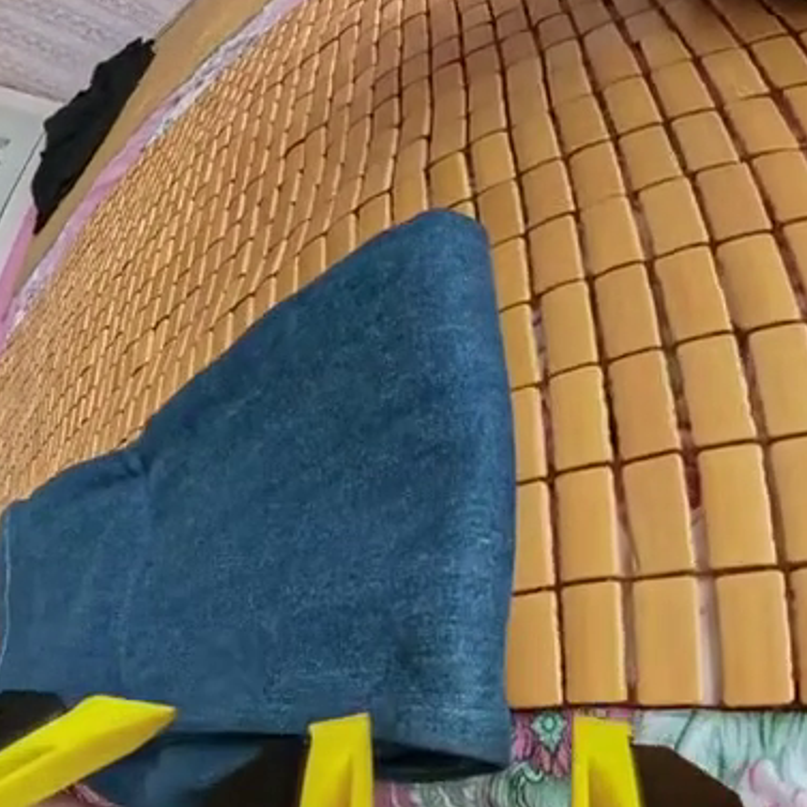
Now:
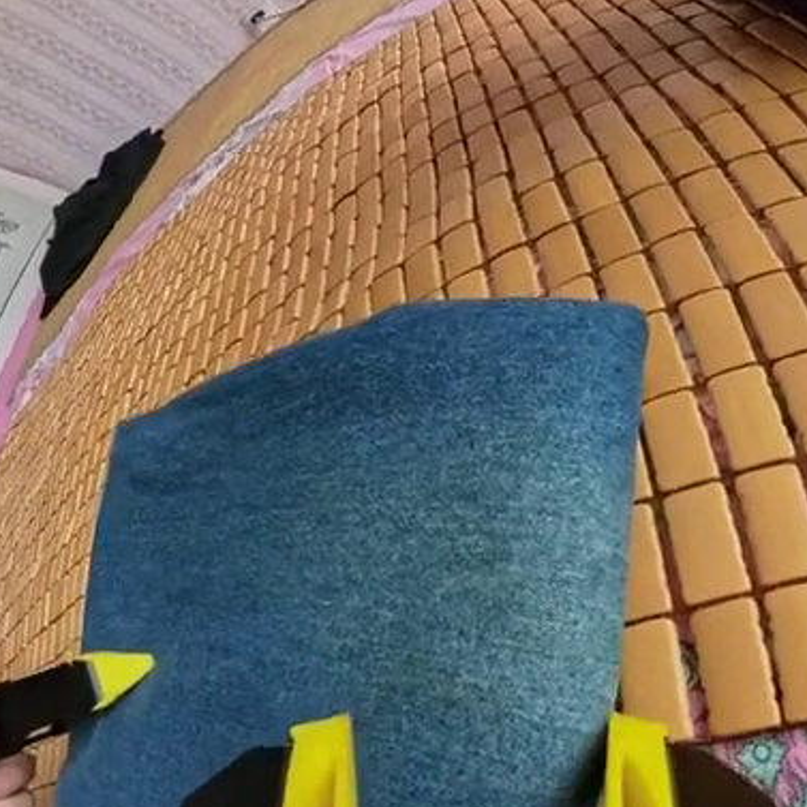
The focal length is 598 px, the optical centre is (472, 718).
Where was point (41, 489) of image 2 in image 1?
[32, 416]
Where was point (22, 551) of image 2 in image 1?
[18, 474]
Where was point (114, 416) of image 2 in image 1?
[93, 352]
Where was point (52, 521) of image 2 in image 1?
[42, 450]
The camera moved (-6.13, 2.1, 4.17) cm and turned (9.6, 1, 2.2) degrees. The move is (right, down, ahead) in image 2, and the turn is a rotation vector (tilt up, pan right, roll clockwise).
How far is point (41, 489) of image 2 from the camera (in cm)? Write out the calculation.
In image 1: (32, 416)
Lens distortion: too large to triangulate
Depth: about 63.8 cm
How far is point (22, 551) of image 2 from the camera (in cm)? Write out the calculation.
In image 1: (18, 474)
Lens distortion: too large to triangulate
Depth: about 63.9 cm
